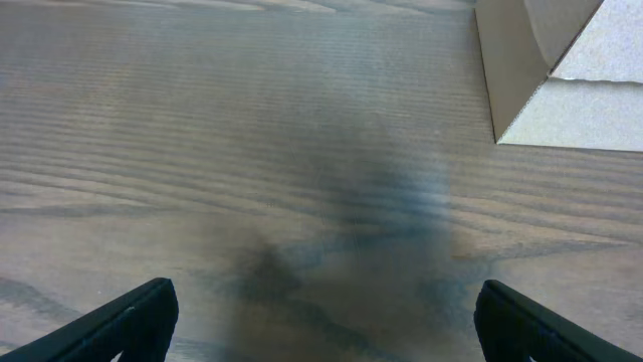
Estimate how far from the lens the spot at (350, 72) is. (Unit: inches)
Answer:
9
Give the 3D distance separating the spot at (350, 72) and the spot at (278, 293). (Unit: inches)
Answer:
6
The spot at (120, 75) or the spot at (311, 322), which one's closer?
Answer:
spot at (311, 322)
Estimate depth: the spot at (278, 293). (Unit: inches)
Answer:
7
